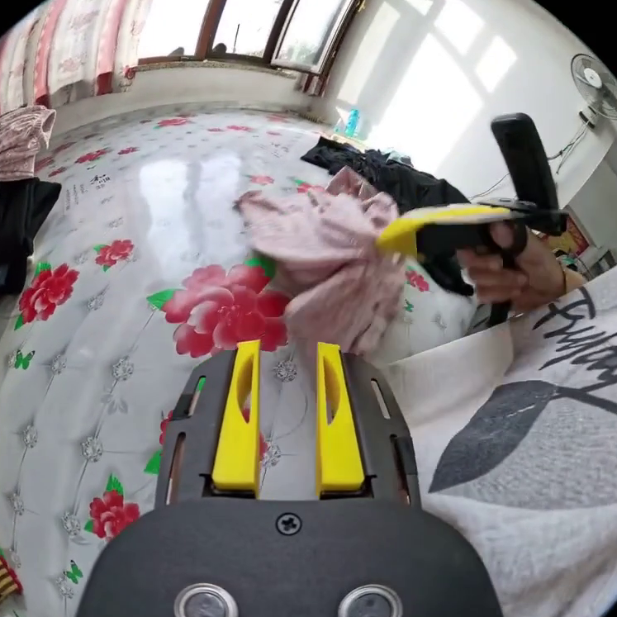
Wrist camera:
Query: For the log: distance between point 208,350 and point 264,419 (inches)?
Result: approximately 4.9 inches
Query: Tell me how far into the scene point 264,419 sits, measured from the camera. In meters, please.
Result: approximately 0.275 meters
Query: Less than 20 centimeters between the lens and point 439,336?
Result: no
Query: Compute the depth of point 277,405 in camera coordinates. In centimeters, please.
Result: approximately 29.2 centimeters
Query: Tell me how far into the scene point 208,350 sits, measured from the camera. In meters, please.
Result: approximately 0.306 meters
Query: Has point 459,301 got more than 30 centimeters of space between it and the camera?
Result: yes
